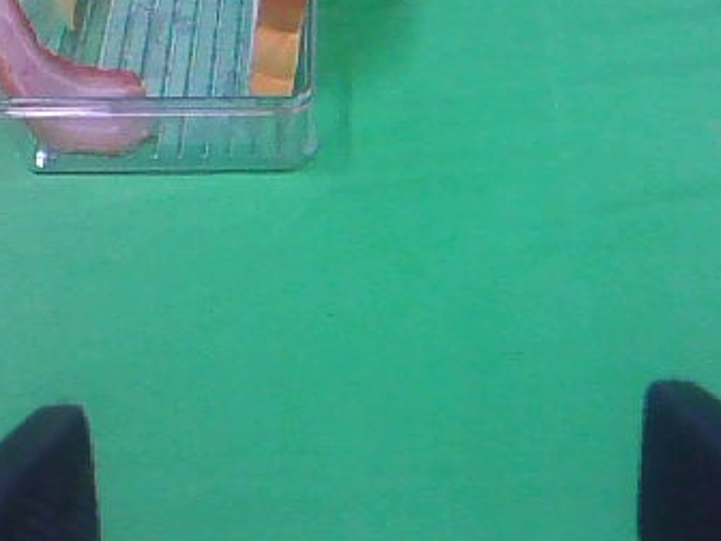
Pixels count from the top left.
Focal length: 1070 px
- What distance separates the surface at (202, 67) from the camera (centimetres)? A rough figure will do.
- 49 centimetres
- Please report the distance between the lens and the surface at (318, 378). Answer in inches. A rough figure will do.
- 16 inches
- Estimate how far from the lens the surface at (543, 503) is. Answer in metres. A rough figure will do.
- 0.37 metres
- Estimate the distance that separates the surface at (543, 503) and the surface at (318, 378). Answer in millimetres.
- 91 millimetres
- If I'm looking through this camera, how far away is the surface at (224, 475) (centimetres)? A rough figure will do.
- 38 centimetres
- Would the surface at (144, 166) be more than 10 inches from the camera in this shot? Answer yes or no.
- yes
